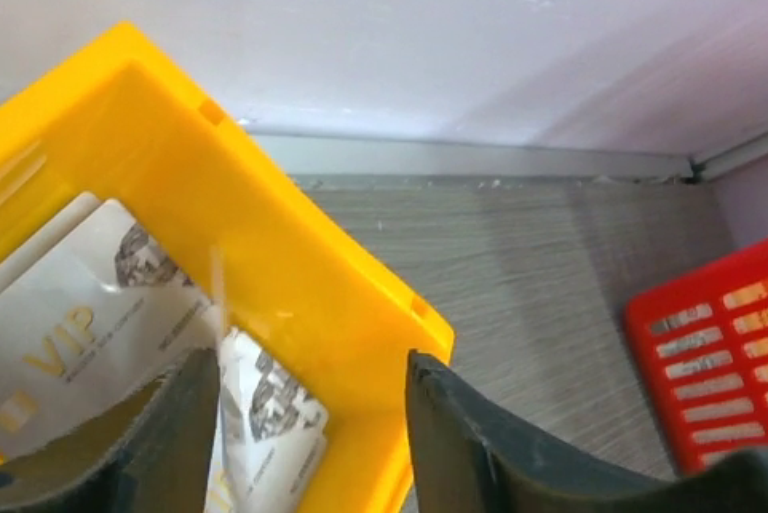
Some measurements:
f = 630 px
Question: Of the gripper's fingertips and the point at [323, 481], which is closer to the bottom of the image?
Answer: The point at [323, 481].

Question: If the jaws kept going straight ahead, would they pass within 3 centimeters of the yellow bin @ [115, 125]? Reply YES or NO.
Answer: NO.

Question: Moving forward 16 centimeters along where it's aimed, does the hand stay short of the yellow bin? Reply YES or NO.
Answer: NO.

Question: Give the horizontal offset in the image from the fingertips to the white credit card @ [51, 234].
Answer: Left by 8.7 centimeters.

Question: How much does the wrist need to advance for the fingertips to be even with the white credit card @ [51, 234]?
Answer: Roughly 6.7 centimeters.

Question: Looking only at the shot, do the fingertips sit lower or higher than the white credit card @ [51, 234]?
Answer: Lower.

